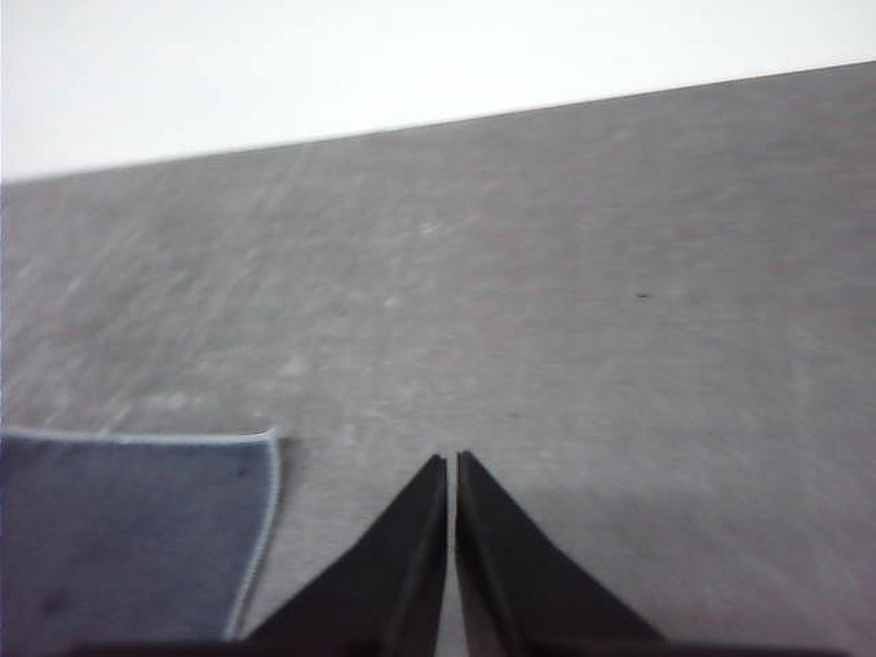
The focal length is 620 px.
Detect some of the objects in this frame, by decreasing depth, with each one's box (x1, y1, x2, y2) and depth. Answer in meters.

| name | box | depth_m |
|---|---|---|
| dark gray cloth | [3, 63, 876, 656] | 0.417 |
| dark gray cloth | [0, 431, 276, 657] | 0.383 |

